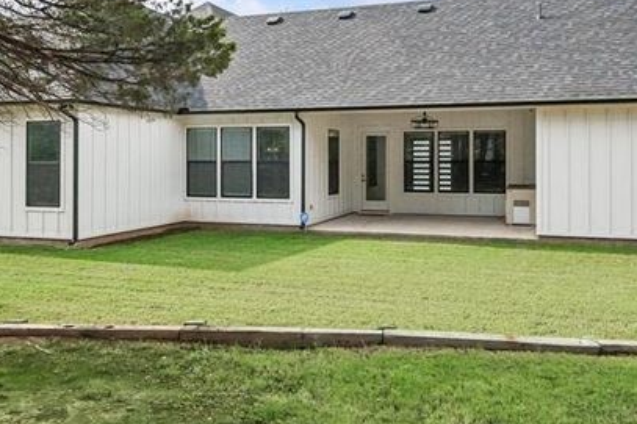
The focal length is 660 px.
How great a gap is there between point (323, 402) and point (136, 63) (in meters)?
3.34

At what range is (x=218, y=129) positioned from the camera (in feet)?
48.2

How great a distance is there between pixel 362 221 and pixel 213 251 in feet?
15.4

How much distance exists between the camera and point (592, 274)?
29.7ft

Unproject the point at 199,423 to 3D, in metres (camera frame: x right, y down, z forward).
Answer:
(-0.68, 1.19, 3.92)

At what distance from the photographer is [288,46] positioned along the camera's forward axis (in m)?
16.5

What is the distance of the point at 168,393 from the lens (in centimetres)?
439

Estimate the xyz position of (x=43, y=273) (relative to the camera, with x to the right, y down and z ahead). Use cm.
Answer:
(-387, 83, 944)

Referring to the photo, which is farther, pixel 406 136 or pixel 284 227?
pixel 406 136

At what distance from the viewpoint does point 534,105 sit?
11957mm

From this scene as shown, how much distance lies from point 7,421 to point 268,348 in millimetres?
1967

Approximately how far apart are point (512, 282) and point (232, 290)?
11.6 feet

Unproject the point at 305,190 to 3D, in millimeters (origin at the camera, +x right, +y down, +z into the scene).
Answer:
(-262, -508, 14104)

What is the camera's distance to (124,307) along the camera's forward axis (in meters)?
7.17

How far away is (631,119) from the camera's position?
1143 centimetres

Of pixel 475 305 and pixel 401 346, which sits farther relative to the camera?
pixel 475 305

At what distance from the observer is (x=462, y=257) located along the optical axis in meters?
10.5

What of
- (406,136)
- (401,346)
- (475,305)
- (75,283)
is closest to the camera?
(401,346)

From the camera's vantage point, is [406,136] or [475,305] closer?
[475,305]

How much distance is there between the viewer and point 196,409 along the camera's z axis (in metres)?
4.13

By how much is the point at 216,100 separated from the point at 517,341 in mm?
10644

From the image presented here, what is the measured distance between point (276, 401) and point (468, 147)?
499 inches

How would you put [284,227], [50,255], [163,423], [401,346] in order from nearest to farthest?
1. [163,423]
2. [401,346]
3. [50,255]
4. [284,227]
